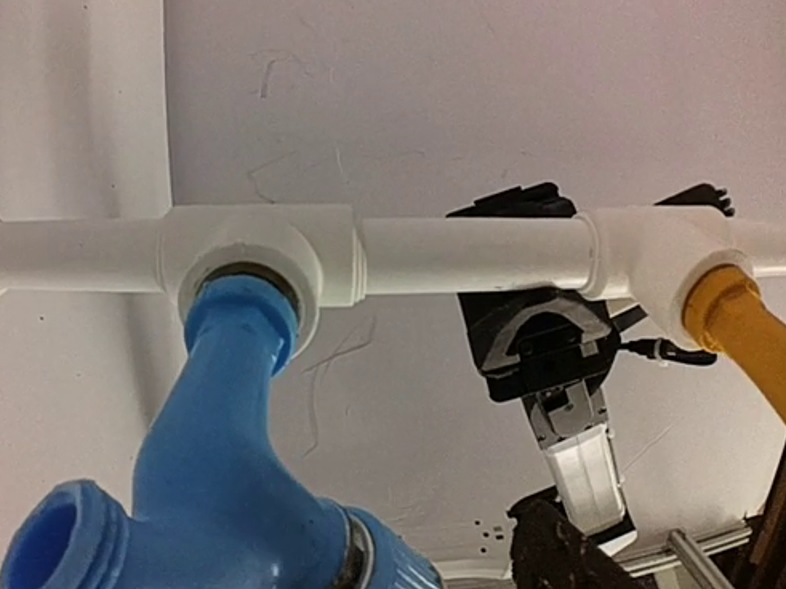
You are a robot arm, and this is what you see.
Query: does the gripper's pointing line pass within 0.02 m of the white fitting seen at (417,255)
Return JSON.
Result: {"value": false}
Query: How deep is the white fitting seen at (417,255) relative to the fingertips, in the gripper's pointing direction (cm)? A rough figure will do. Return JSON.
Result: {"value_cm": 9}
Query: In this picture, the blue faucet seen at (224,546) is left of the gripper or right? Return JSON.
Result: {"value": "left"}
